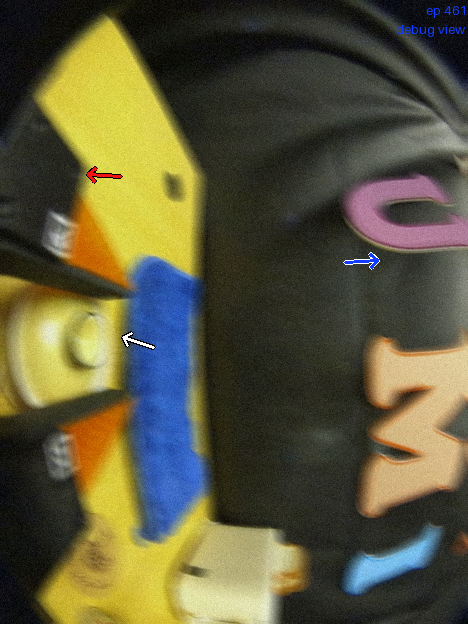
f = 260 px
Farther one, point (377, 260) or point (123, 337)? Point (377, 260).
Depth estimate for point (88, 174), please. 181mm.
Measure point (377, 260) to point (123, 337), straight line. 464mm.
